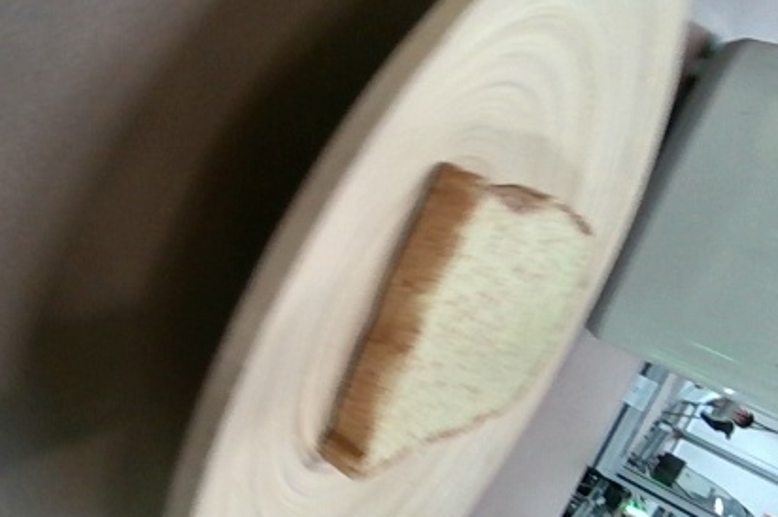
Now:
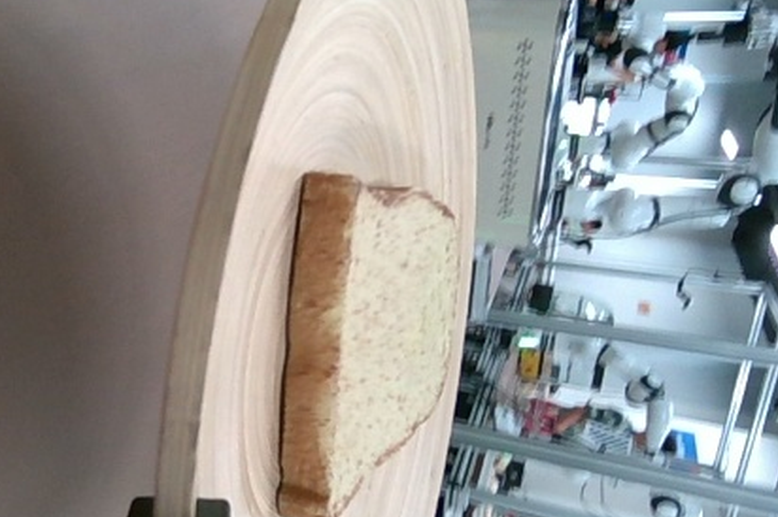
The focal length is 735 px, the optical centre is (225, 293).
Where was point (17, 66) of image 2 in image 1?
out of view
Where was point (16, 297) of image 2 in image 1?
[38, 172]
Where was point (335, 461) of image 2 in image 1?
moved
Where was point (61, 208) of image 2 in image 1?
[198, 42]
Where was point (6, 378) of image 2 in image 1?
out of view
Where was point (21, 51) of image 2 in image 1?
out of view
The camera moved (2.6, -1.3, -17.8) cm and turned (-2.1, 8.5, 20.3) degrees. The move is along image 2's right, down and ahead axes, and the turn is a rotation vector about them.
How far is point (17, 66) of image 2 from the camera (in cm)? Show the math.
In image 1: out of view, so can't triangulate
Estimated depth ≈ 29.4 cm
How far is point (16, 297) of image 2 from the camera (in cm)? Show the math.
In image 1: (38, 172)
Lens distortion: small
With the camera's turn undone = (38, 172) rotated by (2.1, -8.5, -20.3) degrees = (-121, 234)
Parallax in x = -121 - 16 = -137 px
Pixels from centre = -121 - 225 = -346 px
Depth = (focal length * move right - pixels from centre * move ahead) / parallax = (735 * 2.6 - (-346) * (-17.8)) / (-137) = (1911 - 6158.8) / (-137) = -4247.8 / (-137) = 31.0 cm
